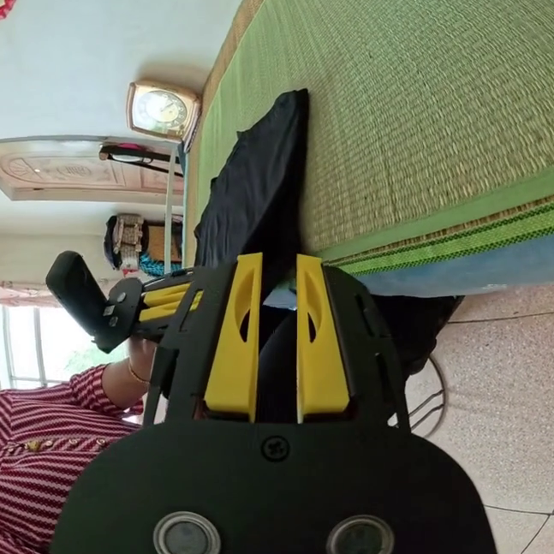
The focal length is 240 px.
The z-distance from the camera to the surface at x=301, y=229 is 297 mm.
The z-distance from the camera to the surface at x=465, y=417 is 572 mm.
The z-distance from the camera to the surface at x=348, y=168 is 236 mm.
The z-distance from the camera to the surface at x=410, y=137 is 168 mm.
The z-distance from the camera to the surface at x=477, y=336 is 567 mm.
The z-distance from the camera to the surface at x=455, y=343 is 631 mm.
